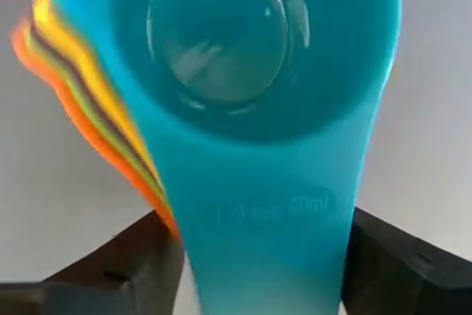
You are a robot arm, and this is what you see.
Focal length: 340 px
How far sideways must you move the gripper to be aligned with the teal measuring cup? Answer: 7 mm to the left.
